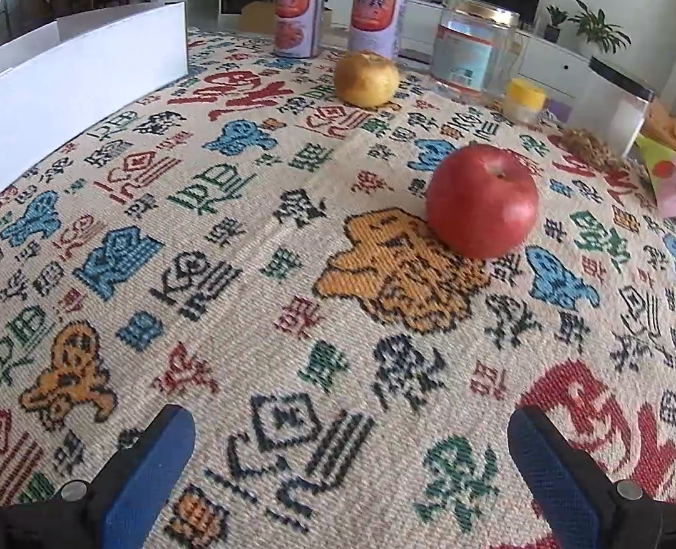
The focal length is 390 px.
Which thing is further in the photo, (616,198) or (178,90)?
(178,90)

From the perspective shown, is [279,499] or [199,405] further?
[199,405]

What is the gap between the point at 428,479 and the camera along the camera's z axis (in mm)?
131

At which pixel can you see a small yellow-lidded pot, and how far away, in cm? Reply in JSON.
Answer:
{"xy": [525, 99], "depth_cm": 36.0}

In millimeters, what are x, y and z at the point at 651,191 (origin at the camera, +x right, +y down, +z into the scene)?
(361, -104, 330)

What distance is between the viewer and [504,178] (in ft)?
0.613

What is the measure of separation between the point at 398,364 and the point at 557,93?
105.32 inches

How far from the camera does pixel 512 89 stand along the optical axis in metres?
0.366

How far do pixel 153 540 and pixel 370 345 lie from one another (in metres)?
0.125

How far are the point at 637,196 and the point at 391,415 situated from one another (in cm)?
37.1

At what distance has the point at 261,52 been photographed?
0.470m

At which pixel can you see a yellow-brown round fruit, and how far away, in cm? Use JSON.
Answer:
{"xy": [367, 79], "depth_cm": 31.9}

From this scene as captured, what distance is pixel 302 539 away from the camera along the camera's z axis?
11.3 cm

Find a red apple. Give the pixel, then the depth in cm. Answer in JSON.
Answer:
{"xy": [482, 201], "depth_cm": 18.3}

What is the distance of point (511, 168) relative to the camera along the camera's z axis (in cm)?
19.4

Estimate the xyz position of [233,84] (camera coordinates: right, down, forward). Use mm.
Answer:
(-114, -208, 373)

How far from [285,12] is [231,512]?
508 millimetres

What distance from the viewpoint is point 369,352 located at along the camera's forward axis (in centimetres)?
17.0

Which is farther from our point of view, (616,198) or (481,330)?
(616,198)

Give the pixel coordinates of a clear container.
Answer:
[619, 109]

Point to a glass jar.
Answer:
(475, 49)

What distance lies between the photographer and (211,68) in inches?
16.34
